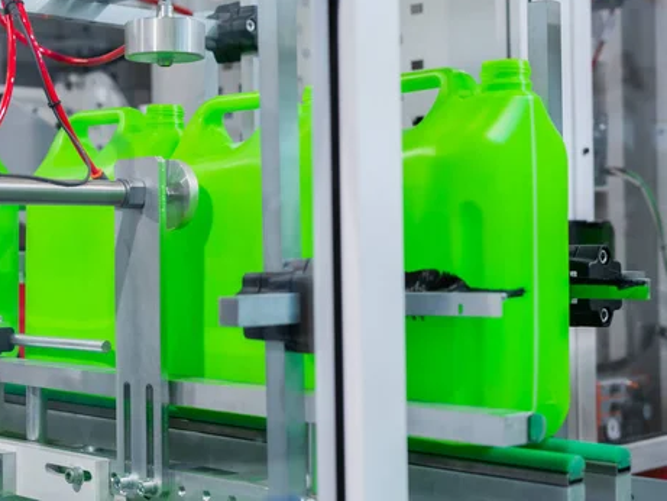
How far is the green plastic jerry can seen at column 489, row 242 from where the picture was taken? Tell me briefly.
It's about 1.39 m away.
